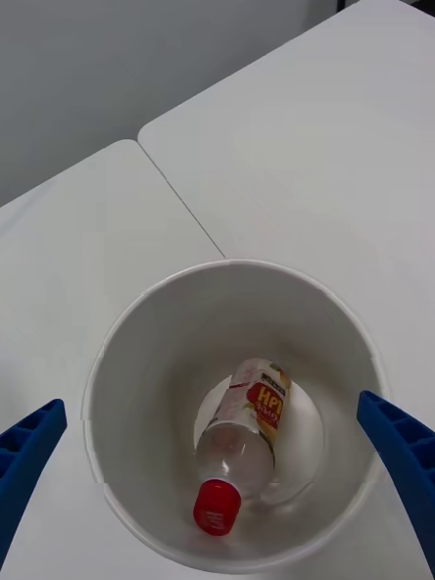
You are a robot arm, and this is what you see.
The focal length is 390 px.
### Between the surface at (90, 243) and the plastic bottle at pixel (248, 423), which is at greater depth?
The surface at (90, 243).

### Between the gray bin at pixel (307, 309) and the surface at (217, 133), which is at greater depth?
The surface at (217, 133).

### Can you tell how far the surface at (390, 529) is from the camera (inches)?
15 in.

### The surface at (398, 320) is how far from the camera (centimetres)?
49 cm.

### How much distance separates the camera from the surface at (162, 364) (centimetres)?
36 cm.

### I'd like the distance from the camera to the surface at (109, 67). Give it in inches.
44 in.

